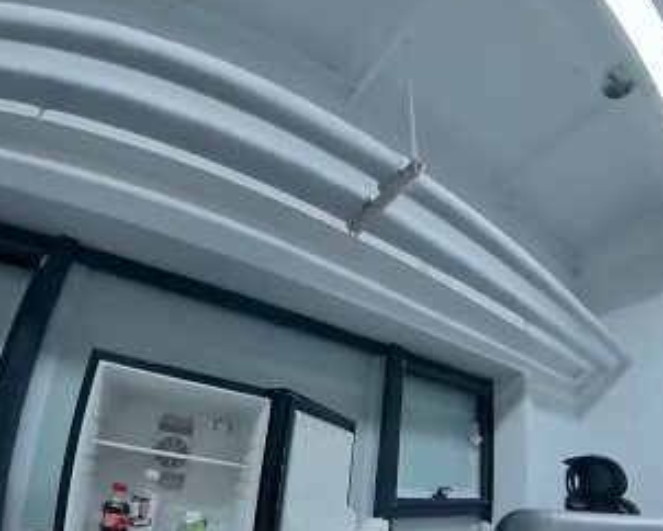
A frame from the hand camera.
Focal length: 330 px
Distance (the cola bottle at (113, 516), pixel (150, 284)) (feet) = 3.4
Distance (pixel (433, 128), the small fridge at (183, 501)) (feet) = 8.3
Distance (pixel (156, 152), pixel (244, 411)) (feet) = 3.3
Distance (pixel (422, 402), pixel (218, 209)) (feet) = 4.9
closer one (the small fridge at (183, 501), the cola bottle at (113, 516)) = cola bottle
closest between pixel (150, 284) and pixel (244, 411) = pixel (244, 411)
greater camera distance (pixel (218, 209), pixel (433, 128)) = pixel (433, 128)
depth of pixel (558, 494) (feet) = 5.2
